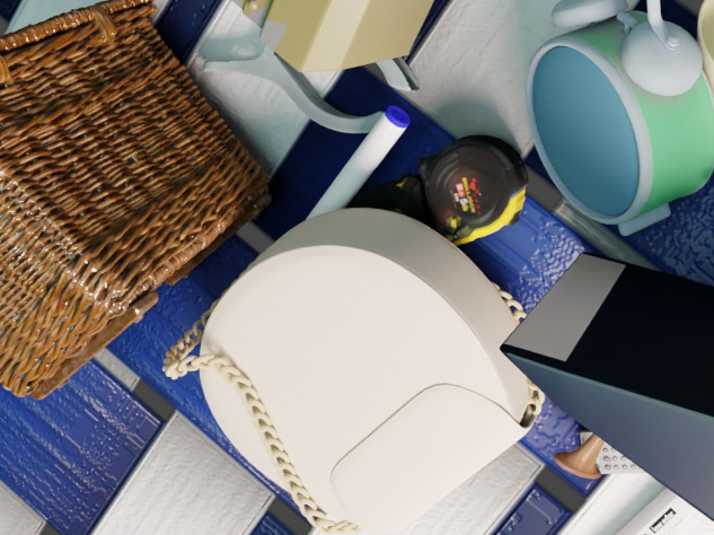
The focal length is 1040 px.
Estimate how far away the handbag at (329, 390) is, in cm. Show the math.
Edge pixels: (259, 255), (475, 474)
Actual size ≈ 21.0 cm
Size in the image = √((475 - 259)² + (474 - 255)²) = 308 px
Depth = focal length · actual size / size in the image = 1040 · 21.0 / 308 = 70.9 cm
